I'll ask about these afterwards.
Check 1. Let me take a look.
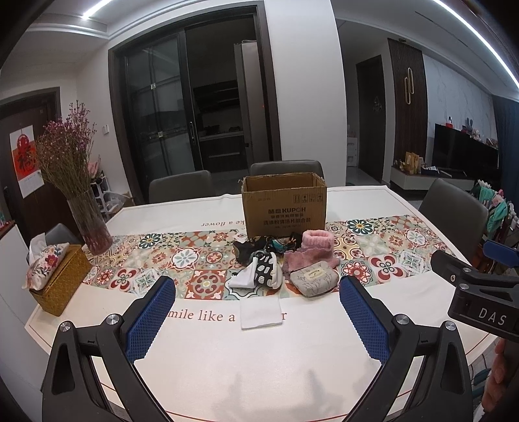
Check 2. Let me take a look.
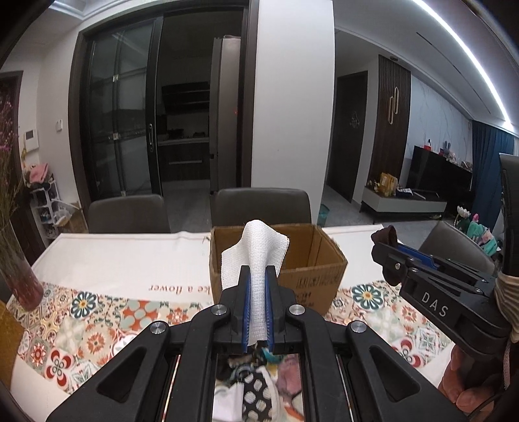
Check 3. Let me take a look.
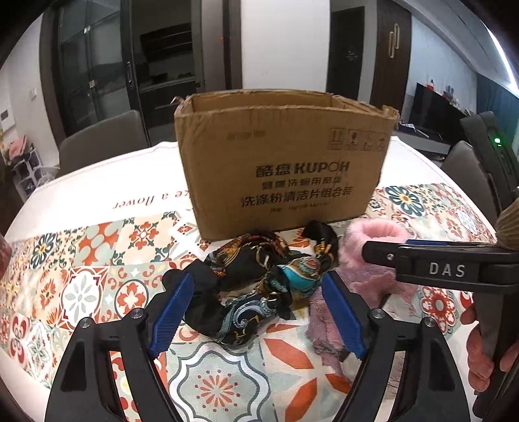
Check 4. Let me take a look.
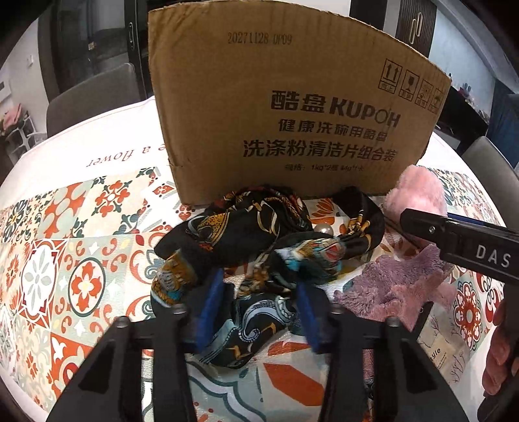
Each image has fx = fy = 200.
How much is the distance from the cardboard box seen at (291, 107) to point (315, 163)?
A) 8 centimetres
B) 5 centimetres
B
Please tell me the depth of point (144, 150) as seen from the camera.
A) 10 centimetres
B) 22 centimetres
B
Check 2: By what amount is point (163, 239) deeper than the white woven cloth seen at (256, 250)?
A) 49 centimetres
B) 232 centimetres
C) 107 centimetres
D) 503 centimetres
A
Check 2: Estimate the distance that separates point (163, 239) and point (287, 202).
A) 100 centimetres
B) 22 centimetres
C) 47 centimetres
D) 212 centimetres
C
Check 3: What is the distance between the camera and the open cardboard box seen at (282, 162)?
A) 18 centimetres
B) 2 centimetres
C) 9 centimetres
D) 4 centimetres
A
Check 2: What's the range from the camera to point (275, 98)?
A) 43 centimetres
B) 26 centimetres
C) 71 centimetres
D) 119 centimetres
D
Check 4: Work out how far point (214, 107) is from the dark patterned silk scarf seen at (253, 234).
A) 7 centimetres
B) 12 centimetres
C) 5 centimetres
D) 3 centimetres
A
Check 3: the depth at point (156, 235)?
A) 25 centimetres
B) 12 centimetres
A
